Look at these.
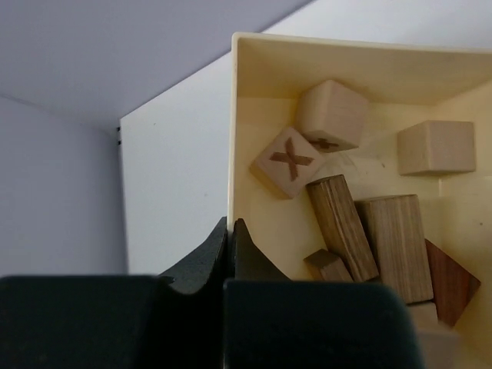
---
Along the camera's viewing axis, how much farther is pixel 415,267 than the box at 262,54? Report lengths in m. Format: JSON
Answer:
{"result_m": 0.02}
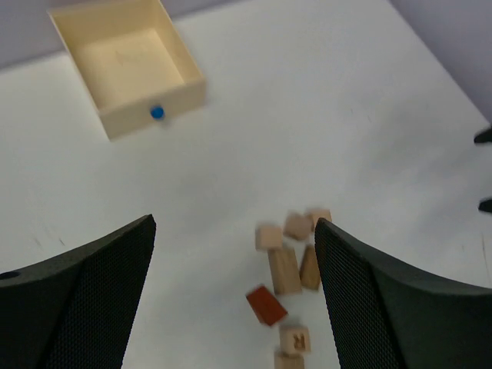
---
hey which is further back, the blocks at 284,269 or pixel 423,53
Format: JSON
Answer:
{"result": "pixel 423,53"}
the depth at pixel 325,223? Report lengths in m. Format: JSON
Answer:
{"result_m": 0.13}
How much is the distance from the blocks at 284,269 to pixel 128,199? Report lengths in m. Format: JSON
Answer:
{"result_m": 0.23}
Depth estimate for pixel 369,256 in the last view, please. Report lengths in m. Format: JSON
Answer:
{"result_m": 0.10}
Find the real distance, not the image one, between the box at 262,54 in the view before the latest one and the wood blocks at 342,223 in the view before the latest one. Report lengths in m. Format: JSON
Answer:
{"result_m": 0.10}
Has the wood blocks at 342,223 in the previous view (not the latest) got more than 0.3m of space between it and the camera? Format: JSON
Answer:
{"result": false}
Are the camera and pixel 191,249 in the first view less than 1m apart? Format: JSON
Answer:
{"result": true}
